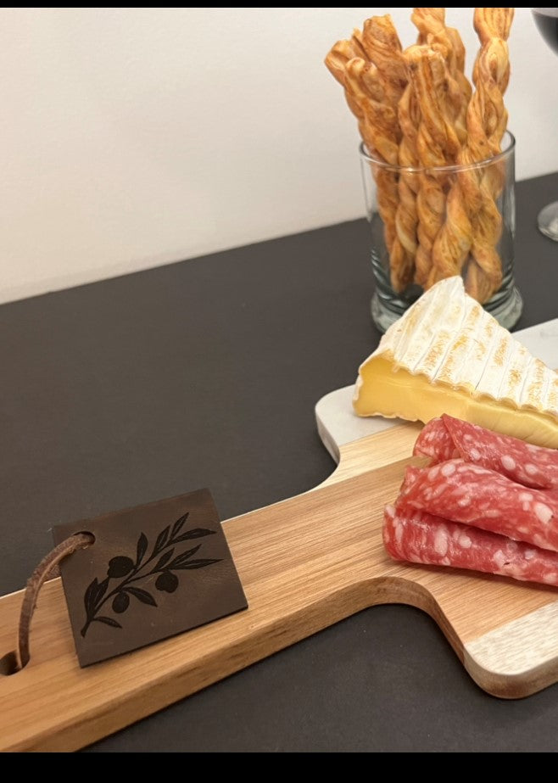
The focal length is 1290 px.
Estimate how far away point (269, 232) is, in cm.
82.3
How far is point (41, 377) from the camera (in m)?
0.71
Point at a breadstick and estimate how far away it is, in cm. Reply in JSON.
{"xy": [488, 146], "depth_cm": 62.4}
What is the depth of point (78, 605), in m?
0.52
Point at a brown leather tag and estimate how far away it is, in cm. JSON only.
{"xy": [147, 576], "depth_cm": 53.0}
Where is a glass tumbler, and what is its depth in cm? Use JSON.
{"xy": [443, 232], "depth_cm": 63.9}
